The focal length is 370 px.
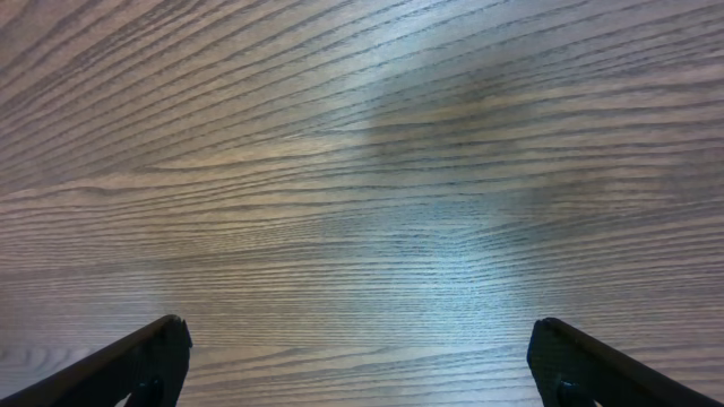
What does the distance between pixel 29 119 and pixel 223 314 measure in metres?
0.20

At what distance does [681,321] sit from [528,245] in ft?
0.32

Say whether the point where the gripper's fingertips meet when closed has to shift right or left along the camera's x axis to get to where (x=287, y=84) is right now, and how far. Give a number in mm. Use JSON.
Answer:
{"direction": "left", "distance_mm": 41}

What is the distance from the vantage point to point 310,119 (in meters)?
0.22

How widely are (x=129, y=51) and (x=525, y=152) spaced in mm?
244

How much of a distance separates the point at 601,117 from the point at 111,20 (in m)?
0.28

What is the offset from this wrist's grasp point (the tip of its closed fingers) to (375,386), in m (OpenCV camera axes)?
(0.013, 0.109, 0.191)

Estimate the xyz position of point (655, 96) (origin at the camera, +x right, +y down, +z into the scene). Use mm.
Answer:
(140, -50, 172)

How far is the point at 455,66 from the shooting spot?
0.615 feet

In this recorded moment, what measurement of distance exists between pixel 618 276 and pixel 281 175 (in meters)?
0.21

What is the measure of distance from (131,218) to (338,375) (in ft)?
0.67

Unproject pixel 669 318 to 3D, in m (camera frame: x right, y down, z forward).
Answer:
(0.180, 0.067, 0.210)

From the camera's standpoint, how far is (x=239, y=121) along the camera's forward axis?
0.746 ft

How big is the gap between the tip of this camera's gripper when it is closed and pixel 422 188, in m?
0.13

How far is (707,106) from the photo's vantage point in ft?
0.55

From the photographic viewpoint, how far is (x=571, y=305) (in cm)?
22.2

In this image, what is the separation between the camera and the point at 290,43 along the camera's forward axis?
0.20 m

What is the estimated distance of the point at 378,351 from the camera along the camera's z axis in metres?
0.27

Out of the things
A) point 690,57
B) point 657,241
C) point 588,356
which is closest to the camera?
point 588,356

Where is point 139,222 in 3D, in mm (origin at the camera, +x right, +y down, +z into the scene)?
(-167, 15, 279)

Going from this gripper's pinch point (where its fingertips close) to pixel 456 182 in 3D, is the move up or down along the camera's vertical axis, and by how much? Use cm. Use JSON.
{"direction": "up", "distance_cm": 4.6}

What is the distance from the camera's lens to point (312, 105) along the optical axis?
213mm

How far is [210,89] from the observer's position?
22.4cm

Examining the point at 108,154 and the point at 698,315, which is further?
the point at 108,154

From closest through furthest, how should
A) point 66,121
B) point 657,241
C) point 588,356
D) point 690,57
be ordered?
point 588,356
point 690,57
point 657,241
point 66,121

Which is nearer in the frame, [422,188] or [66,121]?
[422,188]

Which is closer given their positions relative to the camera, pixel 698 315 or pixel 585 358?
pixel 585 358
